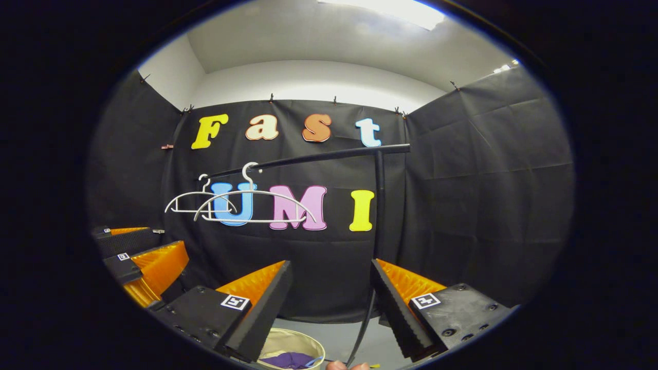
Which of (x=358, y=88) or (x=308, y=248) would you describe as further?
(x=358, y=88)

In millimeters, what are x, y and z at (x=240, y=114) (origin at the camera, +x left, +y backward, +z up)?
(606, -892, 571)

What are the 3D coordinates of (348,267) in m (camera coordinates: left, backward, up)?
(-0.112, -0.886, -0.536)

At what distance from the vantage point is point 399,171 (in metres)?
1.038

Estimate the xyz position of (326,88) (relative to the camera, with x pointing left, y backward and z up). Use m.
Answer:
(0.033, -1.115, 0.938)

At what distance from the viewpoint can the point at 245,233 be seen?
2.773ft

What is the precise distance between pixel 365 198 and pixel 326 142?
0.446 metres

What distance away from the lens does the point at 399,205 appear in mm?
1014

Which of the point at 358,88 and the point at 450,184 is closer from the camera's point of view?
the point at 450,184

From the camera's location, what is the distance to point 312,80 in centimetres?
112.2

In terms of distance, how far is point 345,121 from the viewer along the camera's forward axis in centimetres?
100.9

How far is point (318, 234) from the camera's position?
0.878 meters

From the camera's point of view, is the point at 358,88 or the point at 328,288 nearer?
the point at 328,288

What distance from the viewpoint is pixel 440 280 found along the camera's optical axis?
2.228 ft

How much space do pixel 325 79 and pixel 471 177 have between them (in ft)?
4.571

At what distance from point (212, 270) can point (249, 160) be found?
89.2 centimetres

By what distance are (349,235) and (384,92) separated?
1396 millimetres

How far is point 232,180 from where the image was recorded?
0.837 m

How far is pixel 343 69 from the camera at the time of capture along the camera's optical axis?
1.235 metres

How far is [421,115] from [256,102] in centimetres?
121.1

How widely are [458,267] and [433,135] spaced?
952 mm
